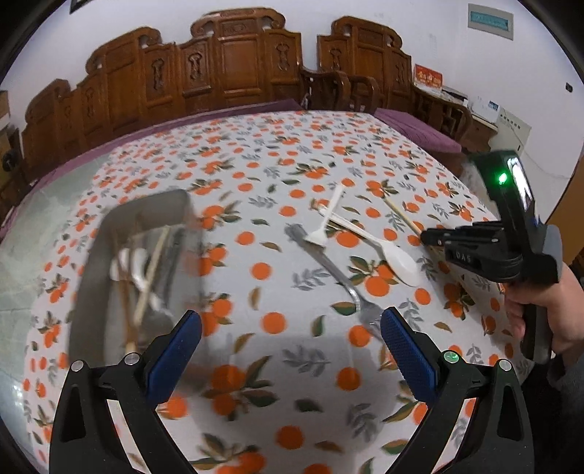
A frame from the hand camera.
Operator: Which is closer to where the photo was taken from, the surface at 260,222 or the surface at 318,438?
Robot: The surface at 318,438.
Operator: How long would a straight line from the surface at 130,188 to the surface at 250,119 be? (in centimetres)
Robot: 37.6 cm.
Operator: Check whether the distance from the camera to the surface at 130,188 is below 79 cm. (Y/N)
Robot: Y.
